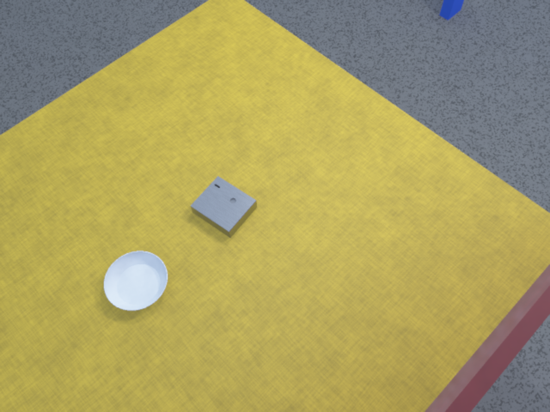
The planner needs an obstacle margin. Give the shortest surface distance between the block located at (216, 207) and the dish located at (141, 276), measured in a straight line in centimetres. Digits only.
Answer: 12.0
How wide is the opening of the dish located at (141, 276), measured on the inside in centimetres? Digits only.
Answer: 11.7
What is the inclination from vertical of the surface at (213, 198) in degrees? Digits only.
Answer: 90
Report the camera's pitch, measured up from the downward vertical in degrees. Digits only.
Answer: 30
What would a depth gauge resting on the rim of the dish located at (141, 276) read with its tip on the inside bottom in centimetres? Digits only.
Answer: 2.1
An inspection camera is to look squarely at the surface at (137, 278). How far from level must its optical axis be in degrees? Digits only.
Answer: 90
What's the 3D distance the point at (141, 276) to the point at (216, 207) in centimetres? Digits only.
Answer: 19.7
